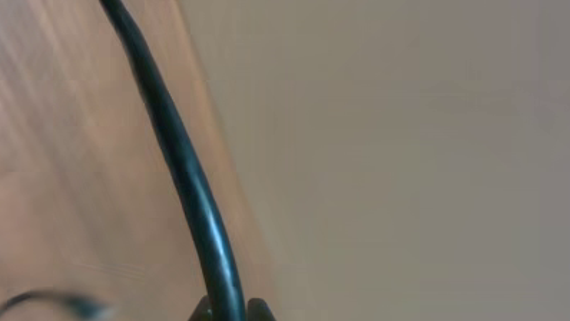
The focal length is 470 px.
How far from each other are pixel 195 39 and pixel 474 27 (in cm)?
33.2

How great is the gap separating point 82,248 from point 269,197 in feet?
0.902

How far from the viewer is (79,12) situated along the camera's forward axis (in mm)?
460

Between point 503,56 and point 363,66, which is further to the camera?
point 363,66

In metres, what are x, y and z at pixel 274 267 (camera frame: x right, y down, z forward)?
(-0.018, 0.161, 0.707)

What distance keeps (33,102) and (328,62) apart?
308 millimetres

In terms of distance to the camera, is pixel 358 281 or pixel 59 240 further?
pixel 358 281

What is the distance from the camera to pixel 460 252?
0.544 m

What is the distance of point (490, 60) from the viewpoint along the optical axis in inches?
17.52

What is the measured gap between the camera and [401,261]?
58.8cm

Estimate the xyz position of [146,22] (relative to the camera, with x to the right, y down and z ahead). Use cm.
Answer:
(-16.5, -16.4, 53.6)

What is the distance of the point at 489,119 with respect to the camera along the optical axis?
0.468 m

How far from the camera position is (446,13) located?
0.445 meters

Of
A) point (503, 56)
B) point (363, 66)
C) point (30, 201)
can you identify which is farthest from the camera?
point (363, 66)

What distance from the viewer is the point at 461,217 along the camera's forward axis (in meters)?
0.525

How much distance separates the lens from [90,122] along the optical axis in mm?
464

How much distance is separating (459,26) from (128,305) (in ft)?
1.431

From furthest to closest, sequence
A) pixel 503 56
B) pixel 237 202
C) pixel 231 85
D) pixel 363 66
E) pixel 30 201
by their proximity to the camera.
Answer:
pixel 237 202, pixel 231 85, pixel 363 66, pixel 503 56, pixel 30 201

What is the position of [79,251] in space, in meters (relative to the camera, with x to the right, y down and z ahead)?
(-0.205, 0.091, 0.444)

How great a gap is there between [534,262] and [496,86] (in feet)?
0.634

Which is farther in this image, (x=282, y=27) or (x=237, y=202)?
(x=237, y=202)

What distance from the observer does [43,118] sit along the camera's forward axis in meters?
0.420

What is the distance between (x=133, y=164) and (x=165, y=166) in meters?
0.047
